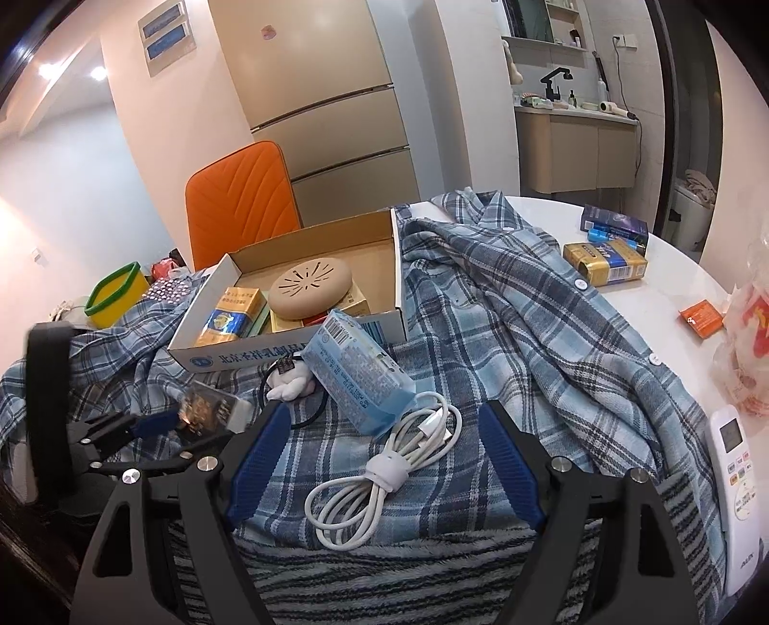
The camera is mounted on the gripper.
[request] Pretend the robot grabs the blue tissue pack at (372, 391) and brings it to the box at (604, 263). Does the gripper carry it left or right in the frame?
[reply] right
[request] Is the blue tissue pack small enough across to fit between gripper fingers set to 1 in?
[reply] No.
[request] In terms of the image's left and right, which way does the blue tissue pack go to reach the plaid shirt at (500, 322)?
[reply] right
